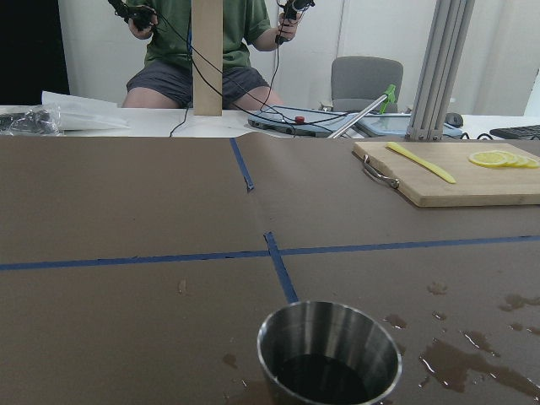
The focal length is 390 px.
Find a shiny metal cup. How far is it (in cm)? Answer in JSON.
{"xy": [312, 335], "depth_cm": 17.9}
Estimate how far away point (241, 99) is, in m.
1.538
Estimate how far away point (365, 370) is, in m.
0.167
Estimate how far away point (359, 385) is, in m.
0.169
